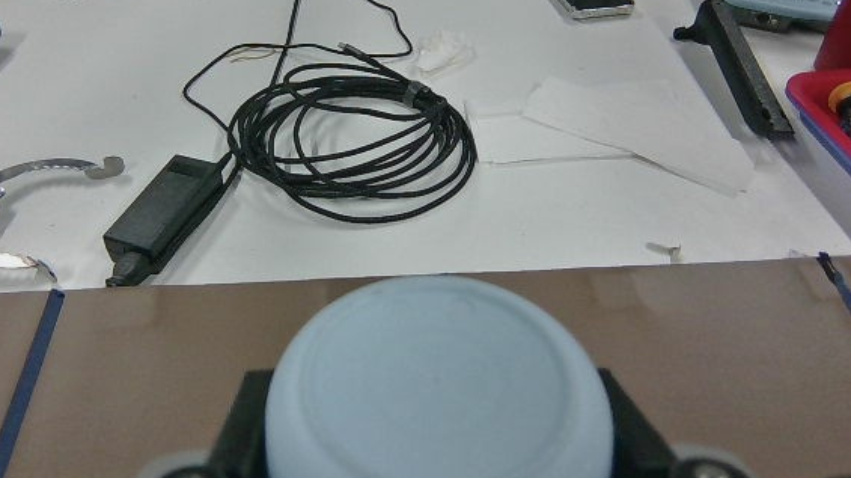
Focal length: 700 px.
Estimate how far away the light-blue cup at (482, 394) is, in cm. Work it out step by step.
Actual span ≈ 5.8 cm
Opposite edges: (268, 394), (604, 394)
Apparent span = 604 - 268 = 336 px
Distance from the camera = focal length × actual span / apparent span = 700 × 5.8 / 336 = 12.1 cm
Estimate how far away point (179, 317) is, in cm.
41.7
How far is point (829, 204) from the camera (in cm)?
58.6
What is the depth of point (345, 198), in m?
0.60
